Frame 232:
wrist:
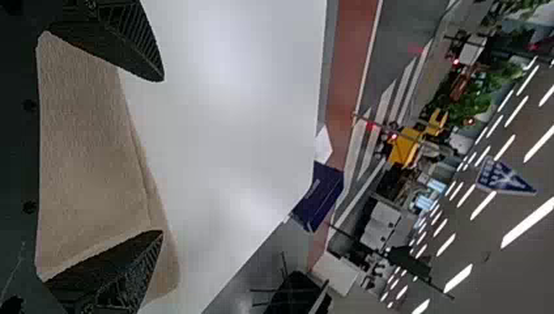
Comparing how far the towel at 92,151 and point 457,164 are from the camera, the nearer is the towel at 92,151.
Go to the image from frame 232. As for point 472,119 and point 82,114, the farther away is point 472,119.
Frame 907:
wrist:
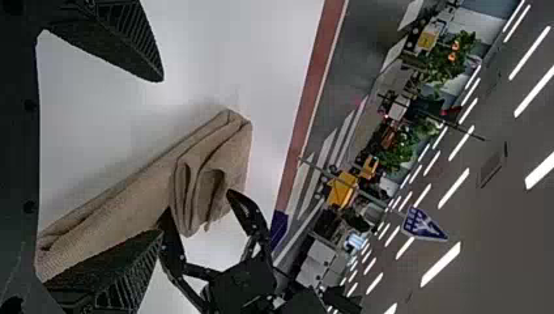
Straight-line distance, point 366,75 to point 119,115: 514.6 cm.
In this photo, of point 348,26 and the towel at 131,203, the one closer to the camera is the towel at 131,203.
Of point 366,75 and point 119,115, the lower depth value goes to point 119,115.
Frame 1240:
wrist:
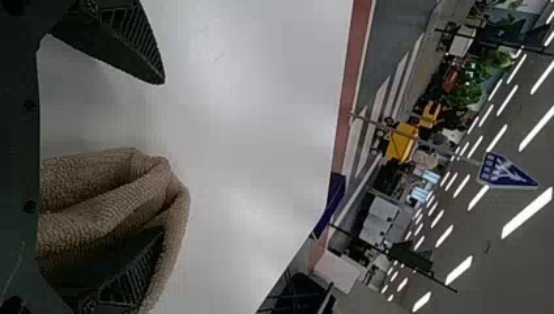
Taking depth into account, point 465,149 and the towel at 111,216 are 900.8 cm apart.
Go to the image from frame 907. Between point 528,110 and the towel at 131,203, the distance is 626.0 cm.
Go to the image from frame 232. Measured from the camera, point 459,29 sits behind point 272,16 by 584.5 cm.
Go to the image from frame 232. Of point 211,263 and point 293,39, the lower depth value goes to point 293,39.
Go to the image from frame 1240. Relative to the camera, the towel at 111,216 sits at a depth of 15.8 cm.
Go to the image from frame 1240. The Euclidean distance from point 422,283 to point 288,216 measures 657.7 cm.
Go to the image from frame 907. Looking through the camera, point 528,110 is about 470.0 cm away.
